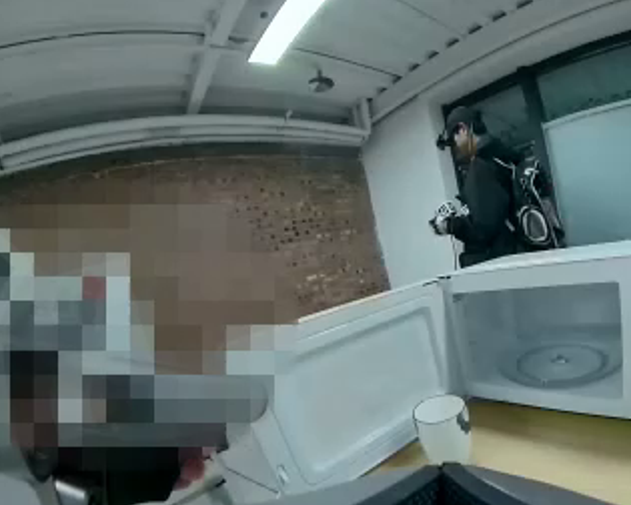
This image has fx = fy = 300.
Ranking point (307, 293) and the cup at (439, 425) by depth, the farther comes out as point (307, 293).
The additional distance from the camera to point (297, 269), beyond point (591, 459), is 3.06 m.
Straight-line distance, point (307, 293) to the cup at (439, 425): 2.97 m.
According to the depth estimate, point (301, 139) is 3.32 m from the camera.
